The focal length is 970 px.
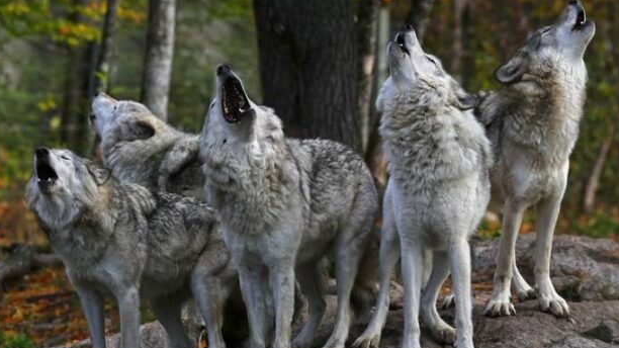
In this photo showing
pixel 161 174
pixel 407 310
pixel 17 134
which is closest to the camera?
pixel 407 310

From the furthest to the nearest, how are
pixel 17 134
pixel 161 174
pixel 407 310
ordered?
pixel 17 134
pixel 161 174
pixel 407 310

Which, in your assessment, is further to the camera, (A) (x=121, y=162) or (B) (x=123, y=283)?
(A) (x=121, y=162)

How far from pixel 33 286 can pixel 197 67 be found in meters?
9.06

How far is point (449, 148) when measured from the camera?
620 cm

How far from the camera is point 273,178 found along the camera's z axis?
6.49 metres

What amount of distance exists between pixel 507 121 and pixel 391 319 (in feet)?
5.46

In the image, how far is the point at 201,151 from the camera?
6577 mm

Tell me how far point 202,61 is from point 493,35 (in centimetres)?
598

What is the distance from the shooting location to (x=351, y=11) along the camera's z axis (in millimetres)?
9950

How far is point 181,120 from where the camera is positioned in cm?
1774

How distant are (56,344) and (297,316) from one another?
2.91 meters

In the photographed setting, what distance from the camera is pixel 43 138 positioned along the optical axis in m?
18.3

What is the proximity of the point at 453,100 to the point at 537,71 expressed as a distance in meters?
0.89

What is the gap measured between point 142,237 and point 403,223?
188 centimetres

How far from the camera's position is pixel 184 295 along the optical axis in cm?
728

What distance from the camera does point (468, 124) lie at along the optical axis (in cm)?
633

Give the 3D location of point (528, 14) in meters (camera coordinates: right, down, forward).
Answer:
(4.66, -3.39, 20.52)

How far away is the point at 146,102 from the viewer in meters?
11.0

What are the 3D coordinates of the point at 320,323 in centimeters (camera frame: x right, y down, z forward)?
(8, 112, 726)

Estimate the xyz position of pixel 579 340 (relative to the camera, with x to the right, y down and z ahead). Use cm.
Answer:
(178, 110, 638)

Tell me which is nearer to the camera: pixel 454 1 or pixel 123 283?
pixel 123 283

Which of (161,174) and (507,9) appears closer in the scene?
(161,174)
